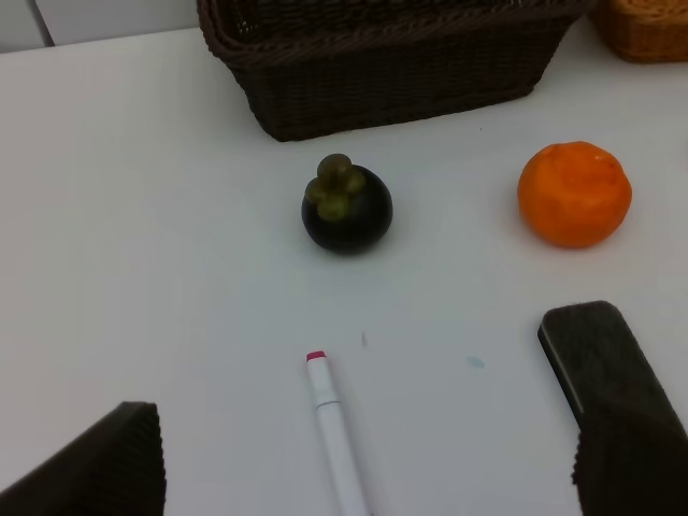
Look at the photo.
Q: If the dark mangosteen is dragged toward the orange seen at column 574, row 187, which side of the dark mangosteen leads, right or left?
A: Right
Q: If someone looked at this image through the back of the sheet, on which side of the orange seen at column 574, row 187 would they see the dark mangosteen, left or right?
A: Right
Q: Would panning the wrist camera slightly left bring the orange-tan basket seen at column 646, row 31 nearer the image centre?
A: No
